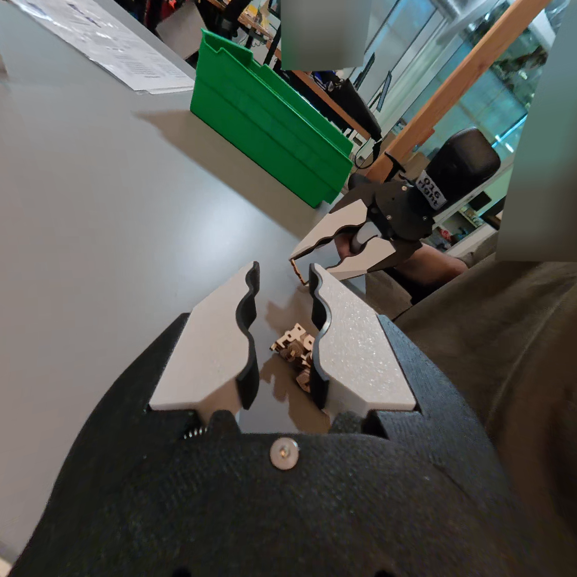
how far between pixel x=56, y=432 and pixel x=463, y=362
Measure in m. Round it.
0.33 metres
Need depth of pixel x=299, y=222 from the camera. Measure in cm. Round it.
39 centimetres
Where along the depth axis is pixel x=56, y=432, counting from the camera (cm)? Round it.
11 centimetres
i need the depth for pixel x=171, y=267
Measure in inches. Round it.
8 inches
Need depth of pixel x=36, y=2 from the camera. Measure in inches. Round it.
13 inches
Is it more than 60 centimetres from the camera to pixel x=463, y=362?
no
